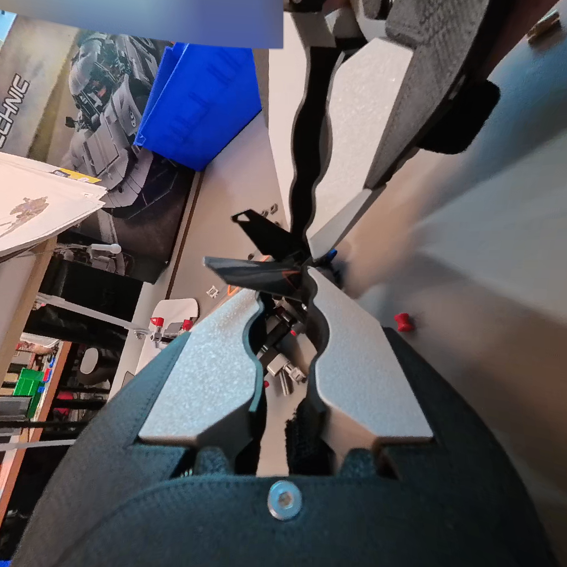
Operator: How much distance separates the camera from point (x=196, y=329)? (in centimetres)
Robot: 9.4
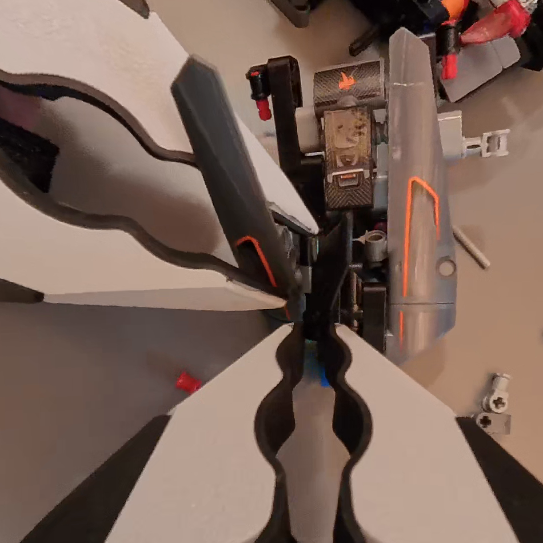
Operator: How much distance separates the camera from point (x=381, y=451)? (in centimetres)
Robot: 7.9
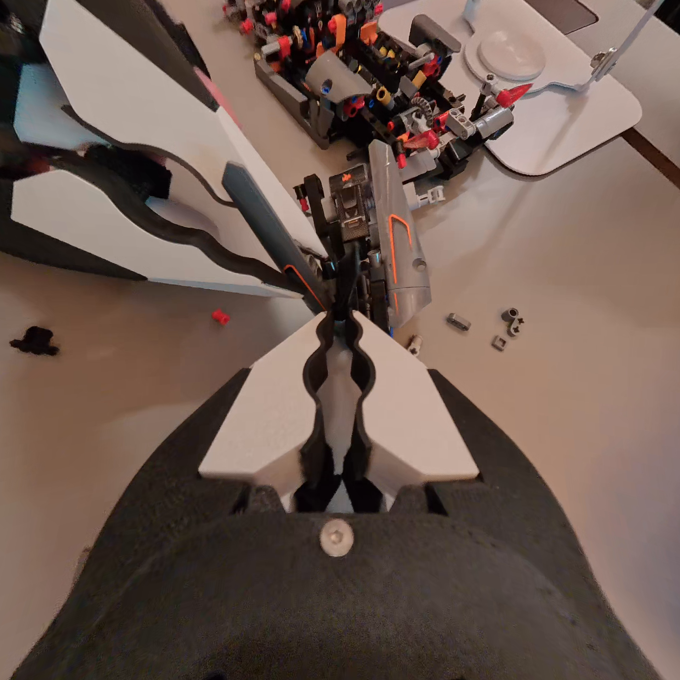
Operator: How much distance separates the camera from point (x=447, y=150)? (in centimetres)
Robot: 20.0
